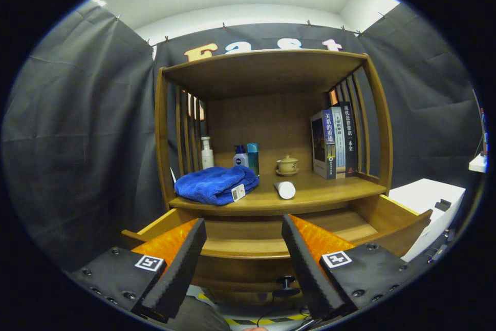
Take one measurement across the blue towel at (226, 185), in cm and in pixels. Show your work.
Actual size ≈ 21.8 cm
Endpoints: (174, 186), (257, 185)
Size in pixels = √((257 - 174)² + (186 - 185)²) = 83 px
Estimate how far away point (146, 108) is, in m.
1.127
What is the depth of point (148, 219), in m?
1.027
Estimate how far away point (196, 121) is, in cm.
62.9
